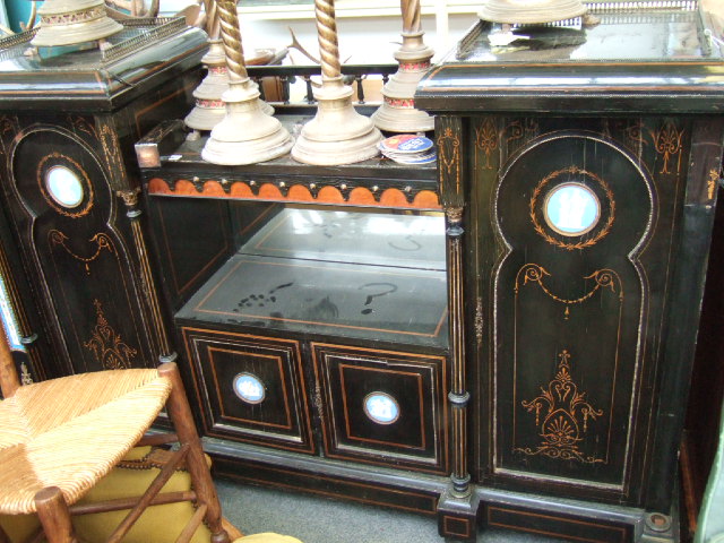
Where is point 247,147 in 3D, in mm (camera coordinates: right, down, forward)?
(-248, -268, 1676)

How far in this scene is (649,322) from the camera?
1530 mm

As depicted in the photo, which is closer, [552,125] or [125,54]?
[552,125]

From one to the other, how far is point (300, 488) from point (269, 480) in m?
0.09

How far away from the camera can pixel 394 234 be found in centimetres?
221

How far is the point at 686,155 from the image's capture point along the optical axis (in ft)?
4.46

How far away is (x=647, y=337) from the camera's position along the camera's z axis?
1.55m

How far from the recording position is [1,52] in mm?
1933

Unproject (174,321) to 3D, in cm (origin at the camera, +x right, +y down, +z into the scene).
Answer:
(-47, 13, 195)

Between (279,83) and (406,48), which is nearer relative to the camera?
(406,48)

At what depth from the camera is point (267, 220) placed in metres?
2.36

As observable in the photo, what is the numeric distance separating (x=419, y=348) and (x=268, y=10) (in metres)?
2.73

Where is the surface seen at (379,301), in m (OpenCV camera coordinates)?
(0.04, 0.07, 1.92)

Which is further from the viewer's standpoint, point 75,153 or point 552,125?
point 75,153

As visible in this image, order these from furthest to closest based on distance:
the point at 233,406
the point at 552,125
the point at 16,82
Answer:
the point at 233,406 > the point at 16,82 > the point at 552,125

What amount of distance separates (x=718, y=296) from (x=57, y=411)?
142cm

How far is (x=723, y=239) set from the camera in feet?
5.48

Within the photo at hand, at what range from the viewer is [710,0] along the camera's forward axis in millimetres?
1726

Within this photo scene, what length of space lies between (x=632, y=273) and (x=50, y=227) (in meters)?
1.35

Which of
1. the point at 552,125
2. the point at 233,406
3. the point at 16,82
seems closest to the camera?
the point at 552,125

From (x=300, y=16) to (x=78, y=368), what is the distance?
2426mm

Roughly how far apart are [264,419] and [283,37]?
2624 mm

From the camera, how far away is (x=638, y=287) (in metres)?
1.50
